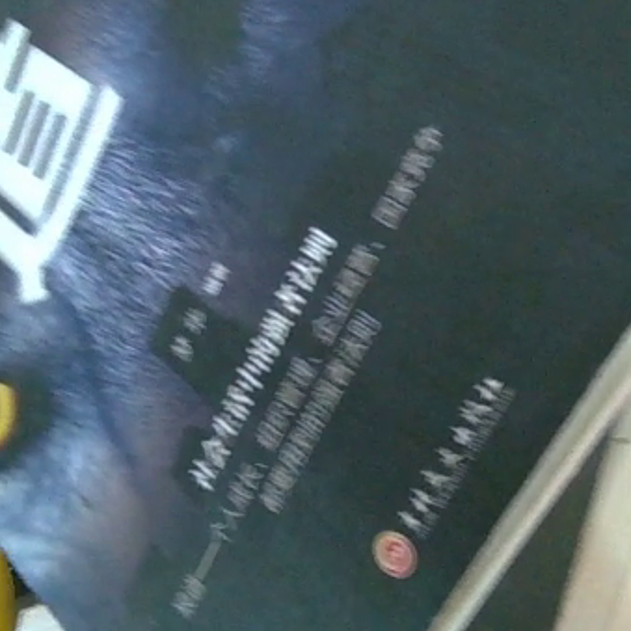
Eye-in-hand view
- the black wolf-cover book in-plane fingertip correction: Left 0.009 meters, up 0.044 meters.
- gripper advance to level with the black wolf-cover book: 0.037 meters.
